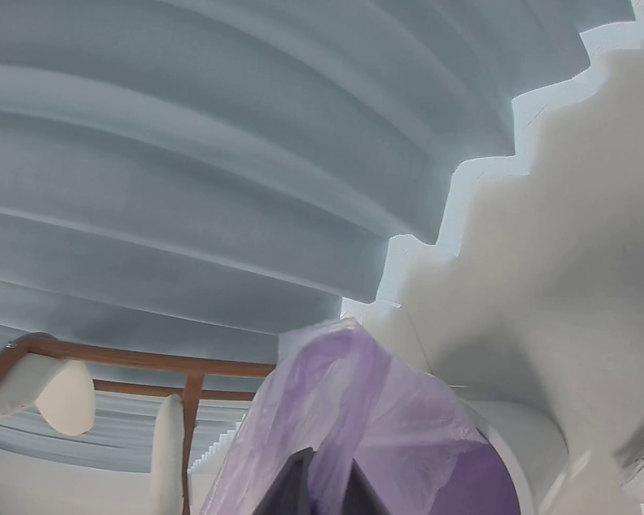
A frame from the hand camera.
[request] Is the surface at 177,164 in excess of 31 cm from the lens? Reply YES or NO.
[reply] YES
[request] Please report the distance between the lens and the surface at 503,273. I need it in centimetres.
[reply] The surface at 503,273 is at a depth of 40.3 cm.
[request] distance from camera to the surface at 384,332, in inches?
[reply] In this image, the depth of the surface at 384,332 is roughly 23.6 in.
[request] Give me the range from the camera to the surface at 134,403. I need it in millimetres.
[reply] In camera coordinates, the surface at 134,403 has a depth of 819 mm.
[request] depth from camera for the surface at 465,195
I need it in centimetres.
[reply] The surface at 465,195 is at a depth of 51.8 cm.
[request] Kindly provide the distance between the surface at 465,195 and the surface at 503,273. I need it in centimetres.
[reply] The estimated distance from the surface at 503,273 to the surface at 465,195 is 18.8 cm.
